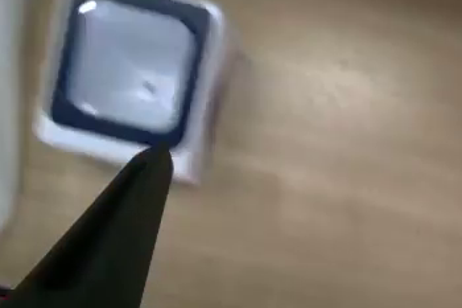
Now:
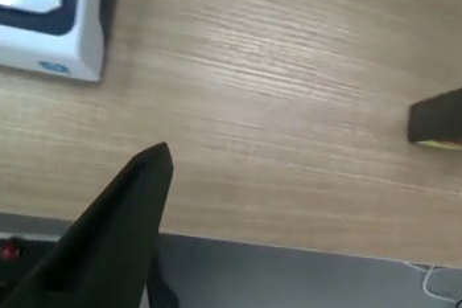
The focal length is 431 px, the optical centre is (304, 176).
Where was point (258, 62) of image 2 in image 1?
[357, 170]
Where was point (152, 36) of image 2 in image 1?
[254, 140]
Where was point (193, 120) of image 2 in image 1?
[286, 227]
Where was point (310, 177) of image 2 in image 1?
[400, 293]
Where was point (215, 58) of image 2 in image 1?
[315, 165]
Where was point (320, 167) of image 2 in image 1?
[410, 282]
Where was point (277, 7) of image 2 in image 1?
[382, 114]
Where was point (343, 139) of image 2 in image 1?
[438, 254]
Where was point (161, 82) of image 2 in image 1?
[259, 187]
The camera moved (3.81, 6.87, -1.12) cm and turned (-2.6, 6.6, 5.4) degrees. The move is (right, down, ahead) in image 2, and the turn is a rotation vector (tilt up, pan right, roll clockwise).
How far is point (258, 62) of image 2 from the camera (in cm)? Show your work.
Same point in image 1: (357, 170)
Lens distortion: small
With the camera's turn undone = (357, 170) rotated by (2.6, -6.6, -5.4) degrees = (305, 148)
Shift in y = 148 - 62 = 86 px
Pixels from centre = 148 - 176 = -28 px
Depth = (focal length * move down - pixels from centre * move ahead) / shift = (431 * 6.87 - (-28) * (-1.12)) / 86 = (2960.97 - 31.36) / 86 = 2929.61 / 86 = 34.1 cm
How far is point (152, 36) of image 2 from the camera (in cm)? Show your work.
Same point in image 1: (254, 140)
Lens distortion: small
With the camera's turn undone = (254, 140) rotated by (2.6, -6.6, -5.4) degrees = (198, 127)
Shift in y = 127 - 36 = 91 px
Pixels from centre = 127 - 176 = -49 px
Depth = (focal length * move down - pixels from centre * move ahead) / shift = (431 * 6.87 - (-49) * (-1.12)) / 91 = (2960.97 - 54.88) / 91 = 2906.09 / 91 = 31.9 cm
